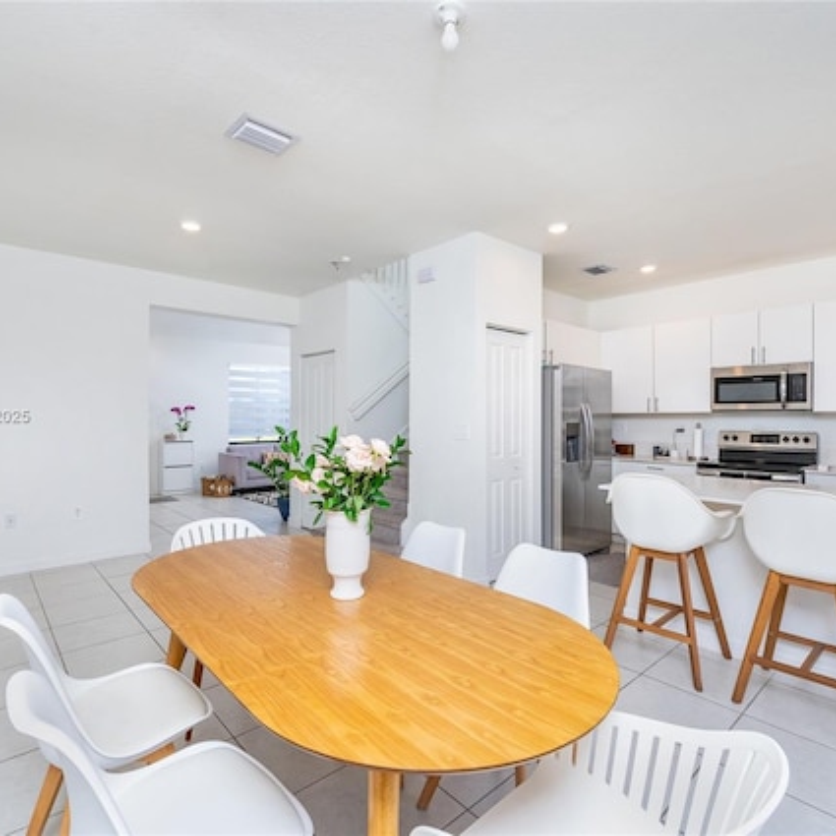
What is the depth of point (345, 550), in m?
1.589
